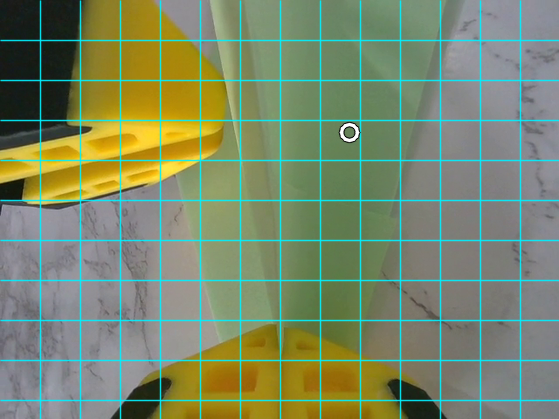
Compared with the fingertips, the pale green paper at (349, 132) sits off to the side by 0.8 in to the right.
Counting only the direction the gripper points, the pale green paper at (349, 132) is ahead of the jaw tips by 1.1 in.
